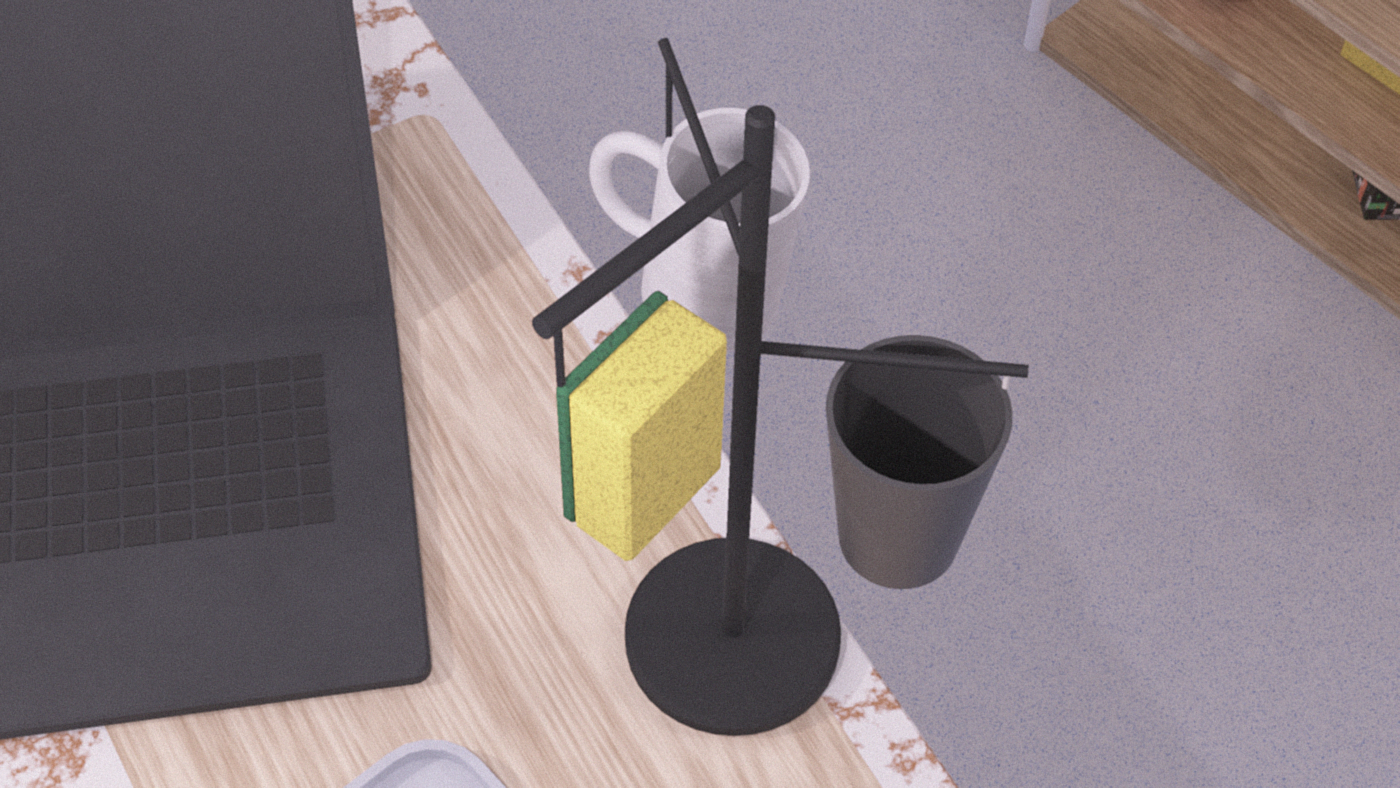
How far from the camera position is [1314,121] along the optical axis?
84.26 inches

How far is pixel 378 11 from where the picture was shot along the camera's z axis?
1461 mm

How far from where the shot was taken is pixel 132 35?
1.22 m

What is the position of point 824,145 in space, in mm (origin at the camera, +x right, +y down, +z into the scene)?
(125, -250, 2315)

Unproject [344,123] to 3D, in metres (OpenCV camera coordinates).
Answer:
(-0.195, -0.148, 1.260)

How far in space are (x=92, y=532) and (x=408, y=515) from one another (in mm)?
168

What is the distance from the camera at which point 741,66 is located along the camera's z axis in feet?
7.79

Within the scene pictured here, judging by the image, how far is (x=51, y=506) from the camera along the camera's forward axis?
1238mm

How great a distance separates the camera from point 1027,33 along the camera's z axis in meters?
2.38

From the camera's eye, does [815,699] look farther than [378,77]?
No

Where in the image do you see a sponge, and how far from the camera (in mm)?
(641, 424), 850 mm

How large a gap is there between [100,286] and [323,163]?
143mm

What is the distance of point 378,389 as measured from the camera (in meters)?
1.28

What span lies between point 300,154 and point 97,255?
127 millimetres

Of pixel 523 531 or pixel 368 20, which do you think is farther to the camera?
pixel 368 20

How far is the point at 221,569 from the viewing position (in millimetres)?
1218

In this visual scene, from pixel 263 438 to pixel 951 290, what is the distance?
107.4 centimetres
